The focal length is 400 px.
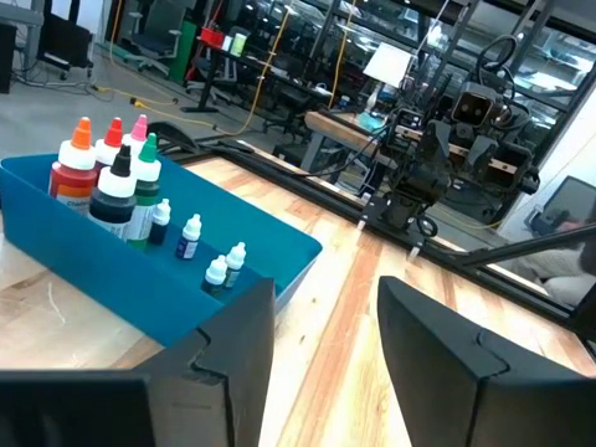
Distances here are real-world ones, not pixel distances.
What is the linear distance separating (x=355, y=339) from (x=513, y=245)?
425 millimetres

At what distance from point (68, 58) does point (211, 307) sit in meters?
4.44

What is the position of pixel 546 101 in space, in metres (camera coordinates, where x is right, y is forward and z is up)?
(2.552, 4.137, 1.253)

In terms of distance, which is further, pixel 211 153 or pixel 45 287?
pixel 211 153

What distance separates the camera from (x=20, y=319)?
0.28 m

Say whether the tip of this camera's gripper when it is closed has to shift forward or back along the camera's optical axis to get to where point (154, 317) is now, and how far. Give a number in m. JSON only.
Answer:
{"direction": "forward", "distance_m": 0.191}

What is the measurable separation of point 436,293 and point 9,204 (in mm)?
548

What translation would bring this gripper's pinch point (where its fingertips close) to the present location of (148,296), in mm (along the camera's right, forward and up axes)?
(-120, 186, -34)

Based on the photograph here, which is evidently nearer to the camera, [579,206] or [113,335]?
[113,335]

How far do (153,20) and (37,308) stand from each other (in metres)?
5.68

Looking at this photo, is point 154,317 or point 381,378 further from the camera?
point 381,378

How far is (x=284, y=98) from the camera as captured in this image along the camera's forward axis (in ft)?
14.14

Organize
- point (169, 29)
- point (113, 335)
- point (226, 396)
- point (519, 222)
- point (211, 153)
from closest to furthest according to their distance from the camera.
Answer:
1. point (226, 396)
2. point (113, 335)
3. point (211, 153)
4. point (519, 222)
5. point (169, 29)

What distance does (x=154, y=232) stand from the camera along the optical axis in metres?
0.42

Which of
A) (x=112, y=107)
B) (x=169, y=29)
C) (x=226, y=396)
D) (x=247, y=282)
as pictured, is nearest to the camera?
(x=226, y=396)

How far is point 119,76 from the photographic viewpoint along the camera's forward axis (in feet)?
15.69

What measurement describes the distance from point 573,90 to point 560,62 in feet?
0.99

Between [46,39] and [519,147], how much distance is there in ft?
14.08

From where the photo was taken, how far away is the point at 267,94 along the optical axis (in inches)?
174.84

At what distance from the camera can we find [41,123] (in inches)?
109.57

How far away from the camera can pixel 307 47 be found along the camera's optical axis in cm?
403.5

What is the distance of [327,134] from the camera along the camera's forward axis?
6.754 ft

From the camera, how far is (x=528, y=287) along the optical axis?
76.0cm

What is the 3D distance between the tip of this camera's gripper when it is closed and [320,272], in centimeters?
41.8

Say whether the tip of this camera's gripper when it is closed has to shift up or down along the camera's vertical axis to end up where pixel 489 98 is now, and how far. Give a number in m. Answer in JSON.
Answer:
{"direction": "up", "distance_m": 0.188}

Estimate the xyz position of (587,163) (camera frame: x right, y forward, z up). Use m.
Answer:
(2.697, 3.749, 0.559)

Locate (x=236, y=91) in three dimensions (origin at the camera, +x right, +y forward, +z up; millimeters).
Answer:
(-731, 4769, 1564)
